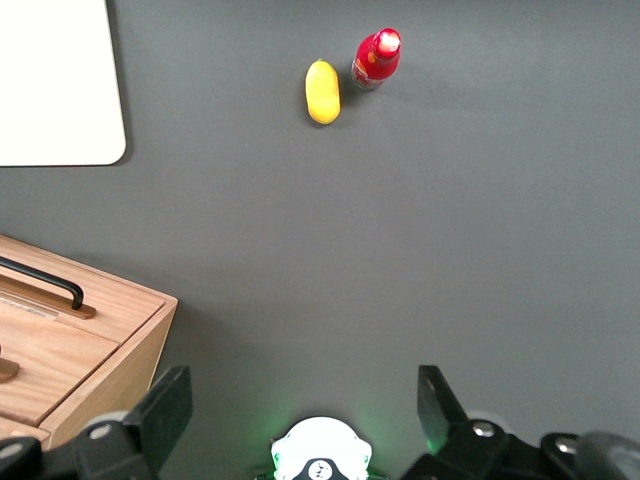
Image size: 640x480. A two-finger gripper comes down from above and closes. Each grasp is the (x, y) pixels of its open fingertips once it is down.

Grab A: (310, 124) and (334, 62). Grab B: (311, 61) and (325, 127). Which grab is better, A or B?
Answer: B

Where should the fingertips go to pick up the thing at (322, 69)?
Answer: [[321, 127], [324, 59]]

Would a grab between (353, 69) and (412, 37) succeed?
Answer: Yes

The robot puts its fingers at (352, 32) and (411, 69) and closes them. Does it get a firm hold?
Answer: Yes

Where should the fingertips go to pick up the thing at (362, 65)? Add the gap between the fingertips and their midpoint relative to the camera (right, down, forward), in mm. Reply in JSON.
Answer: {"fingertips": [[350, 64], [413, 48]], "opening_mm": 71, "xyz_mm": [64, -206, 428]}

